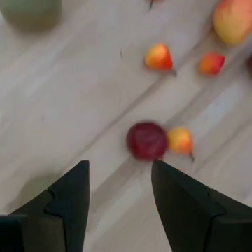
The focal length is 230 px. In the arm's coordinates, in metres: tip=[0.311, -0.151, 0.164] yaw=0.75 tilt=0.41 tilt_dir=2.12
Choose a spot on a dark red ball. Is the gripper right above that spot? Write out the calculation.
Dark red ball: at (147, 140)
Where the gripper would land: (94, 151)
Error right in the image ≈ 0.055 m
Error up in the image ≈ 0.013 m
Image right, in the arm's axes = (cos(yaw), sin(yaw)) = (cos(0.75), sin(0.75)) = (0.732, 0.682)
Image up, in the arm's axes = (-sin(yaw), cos(yaw)) = (-0.682, 0.732)
Move = error right × image right + error up × image up = 0.055 × (0.732, 0.682) + 0.013 × (-0.682, 0.732) = (0.031, 0.047) m
Target = tip + move = (0.311, -0.151) + (0.031, 0.047) = (0.342, -0.104) m
Distance to move = √(0.031² + 0.047²) = 0.056 m
Lined up (within 0.02 m)? 0.056 ≥ 0.02, so no
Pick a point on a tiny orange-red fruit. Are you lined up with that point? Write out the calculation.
Tiny orange-red fruit: at (180, 140)
Where the gripper would land: (94, 151)
Error right in the image ≈ 0.101 m
Error up in the image ≈ 0.013 m
Image right, in the arm's axes = (cos(yaw), sin(yaw)) = (cos(0.75), sin(0.75)) = (0.732, 0.682)
Image up, in the arm's axes = (-sin(yaw), cos(yaw)) = (-0.682, 0.732)
Move = error right × image right + error up × image up = 0.101 × (0.732, 0.682) + 0.013 × (-0.682, 0.732) = (0.065, 0.078) m
Target = tip + move = (0.311, -0.151) + (0.065, 0.078) = (0.376, -0.073) m
Distance to move = √(0.065² + 0.078²) = 0.102 m
Lined up (within 0.02 m)? 0.102 ≥ 0.02, so no
